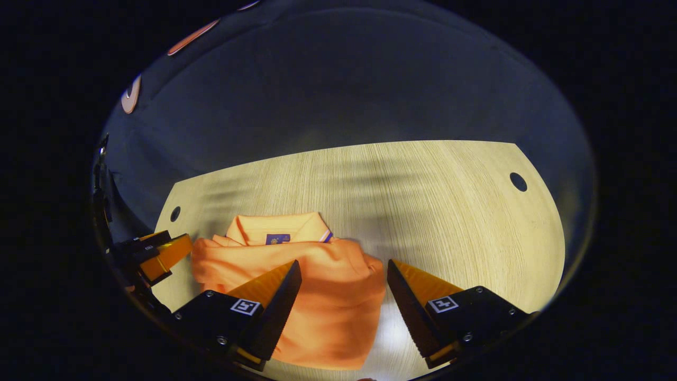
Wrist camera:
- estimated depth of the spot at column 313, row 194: 282 mm
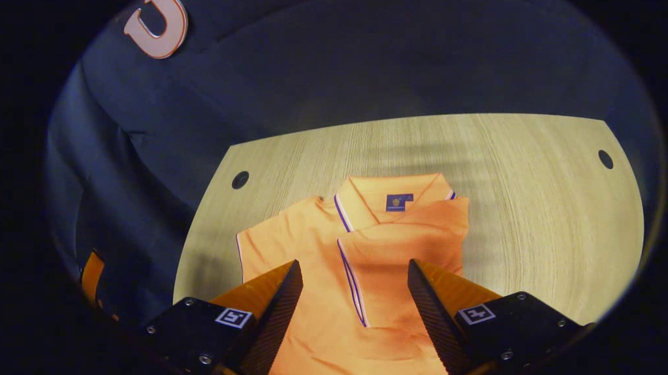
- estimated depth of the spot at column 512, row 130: 281 mm
